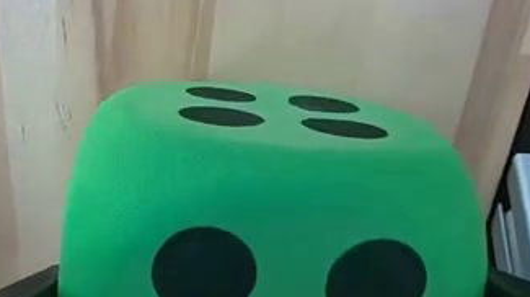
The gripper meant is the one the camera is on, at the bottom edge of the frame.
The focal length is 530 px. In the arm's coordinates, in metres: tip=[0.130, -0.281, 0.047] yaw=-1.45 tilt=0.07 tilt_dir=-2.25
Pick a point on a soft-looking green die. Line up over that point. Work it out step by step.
Soft-looking green die: at (273, 257)
Going straight down, the gripper lands at: (270, 283)
Error right in the image ≈ -0.003 m
Error up in the image ≈ 0.018 m
Image right, in the arm's axes = (cos(yaw), sin(yaw)) = (cos(-1.45), sin(-1.45)) = (0.121, -0.993)
Image up, in the arm's axes = (-sin(yaw), cos(yaw)) = (0.993, 0.121)
Move = error right × image right + error up × image up = -0.003 × (0.121, -0.993) + 0.018 × (0.993, 0.121) = (0.018, 0.005) m
New position = tip + move = (0.130, -0.281) + (0.018, 0.005) = (0.148, -0.276) m
Length of the move = √(0.018² + 0.005²) = 0.019 m
Lined up to begin with (within 0.02 m)? 0.019 < 0.02, so yes
